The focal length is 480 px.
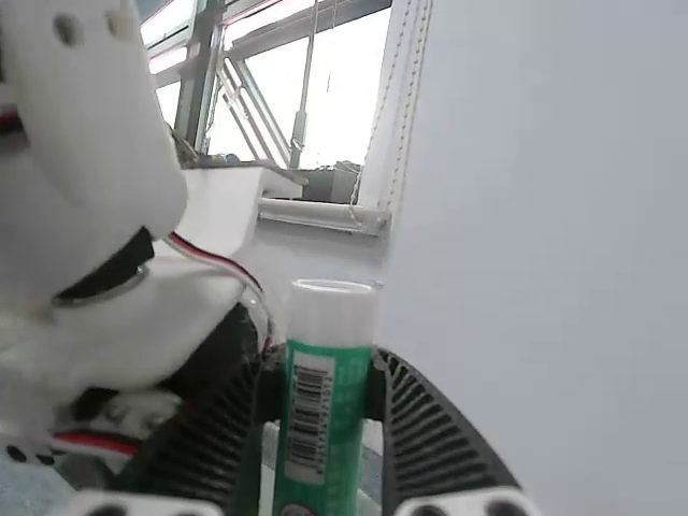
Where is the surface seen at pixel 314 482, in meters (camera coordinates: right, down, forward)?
(-0.009, 0.052, 0.113)

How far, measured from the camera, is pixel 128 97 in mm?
86

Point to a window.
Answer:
[291,96]

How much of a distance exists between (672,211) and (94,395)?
40.7 cm

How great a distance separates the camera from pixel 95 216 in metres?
0.090

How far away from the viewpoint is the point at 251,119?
145.6 cm

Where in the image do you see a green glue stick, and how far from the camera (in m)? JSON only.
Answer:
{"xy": [320, 407], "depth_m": 0.112}

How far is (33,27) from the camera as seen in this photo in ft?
0.234

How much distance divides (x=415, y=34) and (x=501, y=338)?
404 millimetres

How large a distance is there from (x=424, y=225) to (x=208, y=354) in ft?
1.470

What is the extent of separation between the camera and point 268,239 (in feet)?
2.536

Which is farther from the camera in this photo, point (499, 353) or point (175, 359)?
point (499, 353)

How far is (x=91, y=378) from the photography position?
0.342ft

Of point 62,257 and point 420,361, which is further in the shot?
point 420,361

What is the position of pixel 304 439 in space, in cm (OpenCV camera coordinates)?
(-1.2, 4.2, 11.3)

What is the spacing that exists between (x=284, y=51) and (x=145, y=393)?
4.523ft

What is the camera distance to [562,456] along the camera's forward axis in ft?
1.307

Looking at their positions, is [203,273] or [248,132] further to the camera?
[248,132]

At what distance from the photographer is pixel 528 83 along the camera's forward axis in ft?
1.600
